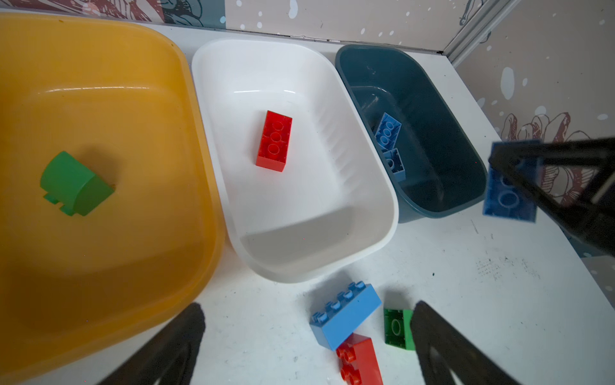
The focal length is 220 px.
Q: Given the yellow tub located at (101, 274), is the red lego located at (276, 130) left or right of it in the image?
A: right
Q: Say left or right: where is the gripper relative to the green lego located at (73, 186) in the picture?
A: right
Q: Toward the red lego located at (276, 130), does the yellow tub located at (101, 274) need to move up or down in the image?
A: up
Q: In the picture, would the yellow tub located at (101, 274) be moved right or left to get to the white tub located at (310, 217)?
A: right
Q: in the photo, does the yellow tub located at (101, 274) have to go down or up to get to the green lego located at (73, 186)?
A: up
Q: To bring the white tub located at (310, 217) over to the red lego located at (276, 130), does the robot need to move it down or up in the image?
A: up
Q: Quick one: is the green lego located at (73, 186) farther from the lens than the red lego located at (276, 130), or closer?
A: closer
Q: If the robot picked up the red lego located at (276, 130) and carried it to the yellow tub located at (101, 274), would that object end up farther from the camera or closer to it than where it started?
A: closer
